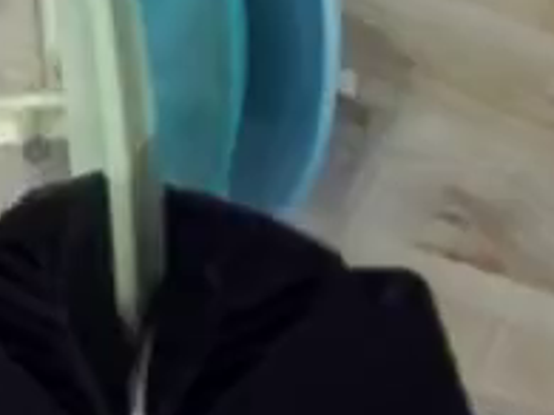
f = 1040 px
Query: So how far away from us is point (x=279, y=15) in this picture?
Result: That's 0.259m.
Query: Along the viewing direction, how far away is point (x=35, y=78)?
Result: It's roughly 0.346m from the lens.
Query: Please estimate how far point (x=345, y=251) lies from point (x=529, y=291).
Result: Just about 0.077m.
